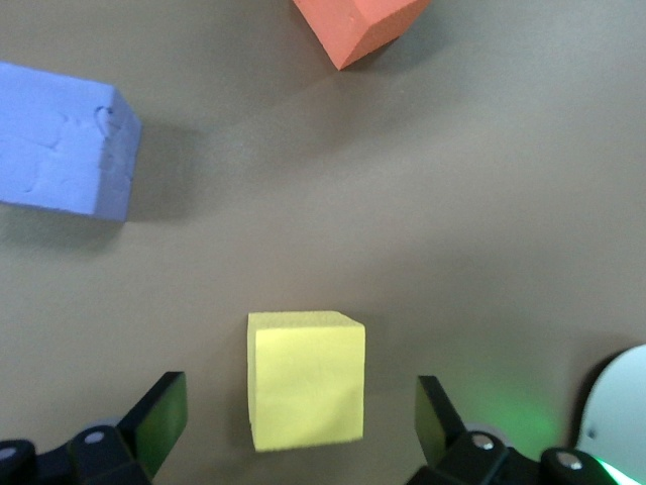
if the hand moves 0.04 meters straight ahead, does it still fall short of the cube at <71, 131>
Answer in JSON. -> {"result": false}
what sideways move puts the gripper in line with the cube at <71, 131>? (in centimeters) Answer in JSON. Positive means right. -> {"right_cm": -10.6}
